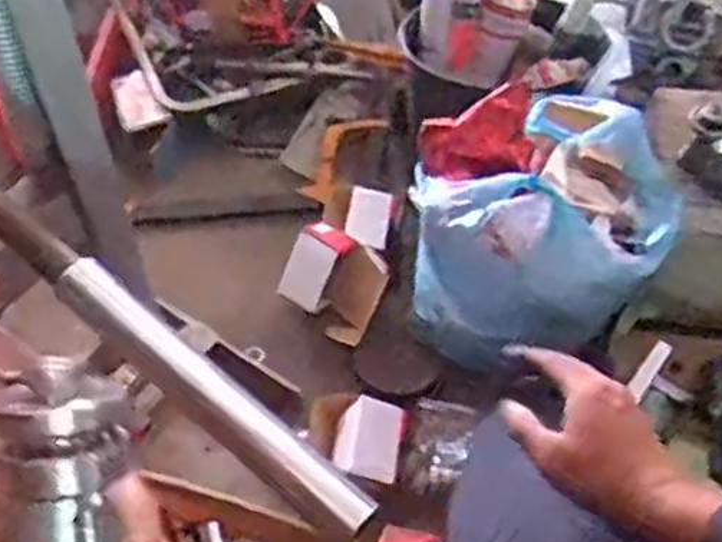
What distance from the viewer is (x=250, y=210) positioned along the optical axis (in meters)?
1.210

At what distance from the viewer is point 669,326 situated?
1057 millimetres

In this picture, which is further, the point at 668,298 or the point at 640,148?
the point at 668,298

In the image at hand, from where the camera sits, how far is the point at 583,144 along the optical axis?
874 mm

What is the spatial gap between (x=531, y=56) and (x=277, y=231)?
39.3 centimetres

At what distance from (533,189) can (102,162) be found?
2.105 feet

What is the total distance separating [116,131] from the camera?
3.907ft

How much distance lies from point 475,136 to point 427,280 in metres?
0.155

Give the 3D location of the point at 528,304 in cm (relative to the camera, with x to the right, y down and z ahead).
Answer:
(16.5, 3.4, 88.7)

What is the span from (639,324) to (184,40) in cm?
77.2

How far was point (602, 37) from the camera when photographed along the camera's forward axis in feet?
3.591

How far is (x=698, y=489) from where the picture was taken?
22.69 inches

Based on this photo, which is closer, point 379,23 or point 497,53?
point 497,53

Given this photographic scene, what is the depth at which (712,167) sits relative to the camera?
930 millimetres

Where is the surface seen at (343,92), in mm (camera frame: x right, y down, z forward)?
(-25, -250, 1258)

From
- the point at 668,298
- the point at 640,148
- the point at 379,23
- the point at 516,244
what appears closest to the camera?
the point at 516,244

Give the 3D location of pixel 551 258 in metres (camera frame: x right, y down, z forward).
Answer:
(0.173, -0.011, 0.821)

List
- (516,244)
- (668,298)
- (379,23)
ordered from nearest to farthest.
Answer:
1. (516,244)
2. (668,298)
3. (379,23)

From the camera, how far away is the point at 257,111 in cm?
127.8

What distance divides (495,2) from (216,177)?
0.424 m

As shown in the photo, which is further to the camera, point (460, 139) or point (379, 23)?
point (379, 23)

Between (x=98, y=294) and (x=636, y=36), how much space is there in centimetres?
87.9

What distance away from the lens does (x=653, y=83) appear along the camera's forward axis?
113.0cm
